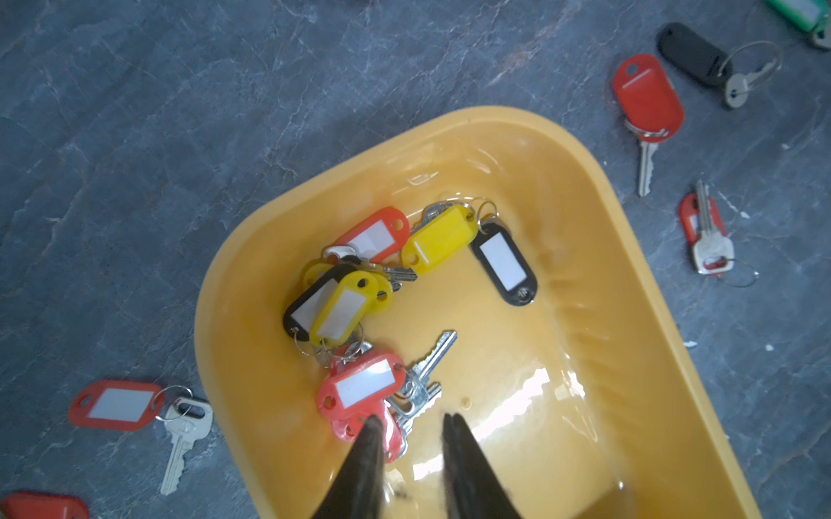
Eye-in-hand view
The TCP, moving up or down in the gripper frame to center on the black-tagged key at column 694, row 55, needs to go 11.4cm up.
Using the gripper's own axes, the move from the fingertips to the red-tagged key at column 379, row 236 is 1.8cm to the left, 2.9cm up and 8.3cm forward.
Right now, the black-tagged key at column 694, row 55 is 25.6cm from the gripper tips.
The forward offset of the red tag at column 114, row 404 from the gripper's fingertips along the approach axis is 4.5cm.
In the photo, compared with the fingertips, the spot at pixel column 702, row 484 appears lower.
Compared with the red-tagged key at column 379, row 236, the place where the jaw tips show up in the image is lower.
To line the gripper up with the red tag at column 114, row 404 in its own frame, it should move 16.2cm to the left and 4.7cm down.
